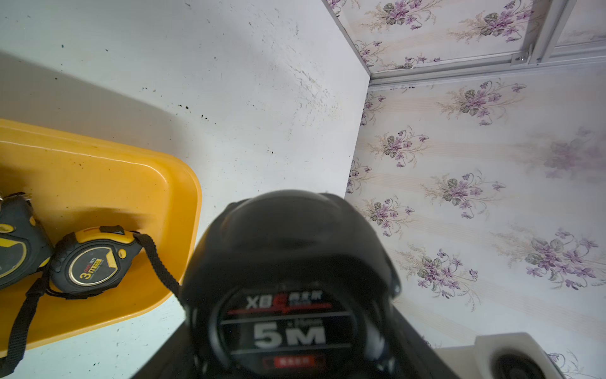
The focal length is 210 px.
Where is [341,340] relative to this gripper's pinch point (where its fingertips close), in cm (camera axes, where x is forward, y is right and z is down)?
(-3.7, 1.1, -1.1)

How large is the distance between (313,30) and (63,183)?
0.47m

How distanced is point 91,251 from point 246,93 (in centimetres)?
27.7

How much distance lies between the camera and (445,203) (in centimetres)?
59.9

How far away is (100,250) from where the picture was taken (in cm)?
21.3

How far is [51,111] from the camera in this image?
0.20 m

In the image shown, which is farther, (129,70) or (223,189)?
(223,189)

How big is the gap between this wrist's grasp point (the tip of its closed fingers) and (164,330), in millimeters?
331

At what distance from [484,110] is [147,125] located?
76.5 centimetres

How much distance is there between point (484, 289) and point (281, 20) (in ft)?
2.40

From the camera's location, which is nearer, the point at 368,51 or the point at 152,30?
the point at 152,30

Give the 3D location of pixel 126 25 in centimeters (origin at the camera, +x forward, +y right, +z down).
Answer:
(22.8, -18.6, -16.3)

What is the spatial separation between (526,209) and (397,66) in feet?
1.63

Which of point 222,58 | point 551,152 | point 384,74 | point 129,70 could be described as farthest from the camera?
point 384,74

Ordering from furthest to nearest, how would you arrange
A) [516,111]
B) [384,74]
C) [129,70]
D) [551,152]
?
[384,74], [516,111], [551,152], [129,70]

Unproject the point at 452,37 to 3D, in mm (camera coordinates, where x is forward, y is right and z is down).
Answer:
(528, 383, -348)

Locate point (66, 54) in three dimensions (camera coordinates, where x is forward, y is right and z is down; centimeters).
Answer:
(19.9, -21.9, -11.7)

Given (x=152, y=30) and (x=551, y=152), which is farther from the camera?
(x=551, y=152)

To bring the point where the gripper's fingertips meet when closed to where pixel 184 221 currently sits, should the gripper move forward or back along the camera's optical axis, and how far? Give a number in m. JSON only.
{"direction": "forward", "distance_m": 0.172}

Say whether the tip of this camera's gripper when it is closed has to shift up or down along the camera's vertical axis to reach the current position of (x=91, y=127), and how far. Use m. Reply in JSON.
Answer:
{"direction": "up", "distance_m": 0.109}

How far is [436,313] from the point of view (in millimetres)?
581

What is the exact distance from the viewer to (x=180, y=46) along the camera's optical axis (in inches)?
10.61

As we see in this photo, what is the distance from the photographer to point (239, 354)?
0.191ft

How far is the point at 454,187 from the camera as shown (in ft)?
1.95

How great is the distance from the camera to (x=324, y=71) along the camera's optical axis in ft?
1.66

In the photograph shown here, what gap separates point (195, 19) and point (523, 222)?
2.496 ft

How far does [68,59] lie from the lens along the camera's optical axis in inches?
7.92
